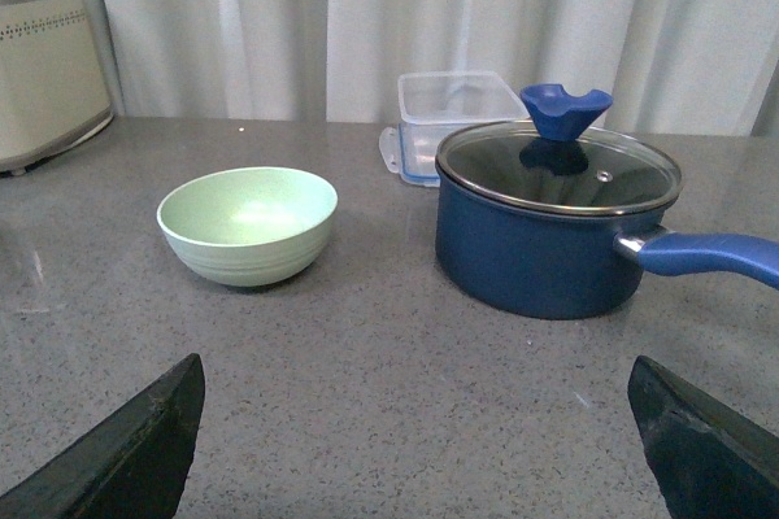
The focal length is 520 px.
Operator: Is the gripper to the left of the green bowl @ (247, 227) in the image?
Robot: No.
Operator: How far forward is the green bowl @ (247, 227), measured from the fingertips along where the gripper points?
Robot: ~31 centimeters.
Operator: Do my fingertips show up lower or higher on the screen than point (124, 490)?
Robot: Higher.
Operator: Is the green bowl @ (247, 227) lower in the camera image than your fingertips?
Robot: No.
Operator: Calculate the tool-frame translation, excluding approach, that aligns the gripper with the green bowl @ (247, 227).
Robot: 11 centimeters left; 13 centimeters down.
